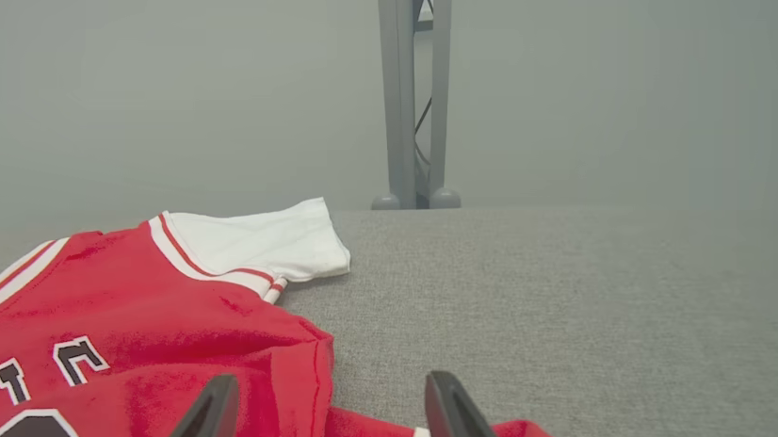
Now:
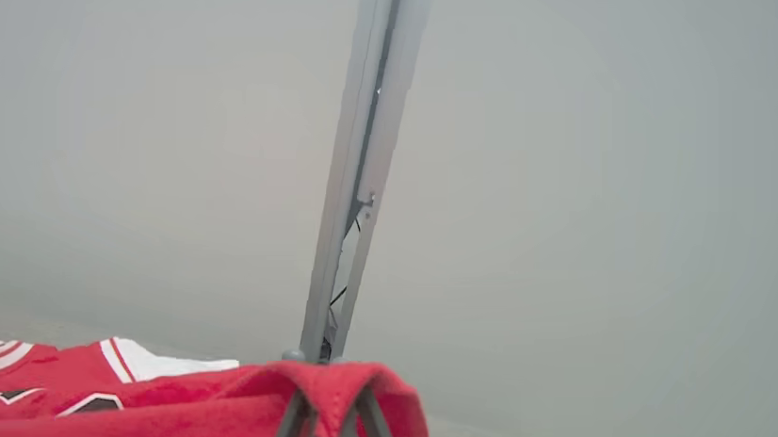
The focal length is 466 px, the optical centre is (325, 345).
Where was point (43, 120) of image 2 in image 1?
[25, 2]
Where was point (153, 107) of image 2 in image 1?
out of view
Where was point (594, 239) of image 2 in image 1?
out of view
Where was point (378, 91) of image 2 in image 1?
out of view
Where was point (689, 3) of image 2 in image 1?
out of view
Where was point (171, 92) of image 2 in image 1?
out of view
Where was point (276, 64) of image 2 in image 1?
out of view
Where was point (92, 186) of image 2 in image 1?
[104, 65]
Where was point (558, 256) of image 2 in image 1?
out of view
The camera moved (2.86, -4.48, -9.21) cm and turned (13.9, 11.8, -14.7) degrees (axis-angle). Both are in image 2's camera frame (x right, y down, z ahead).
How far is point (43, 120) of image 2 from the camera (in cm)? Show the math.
Same point in image 1: (25, 2)
Lens distortion: too large to triangulate
Estimated depth ~ 61.8 cm
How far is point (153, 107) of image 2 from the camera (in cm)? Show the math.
Same point in image 1: out of view, so can't triangulate
Estimated depth ~ 59.5 cm
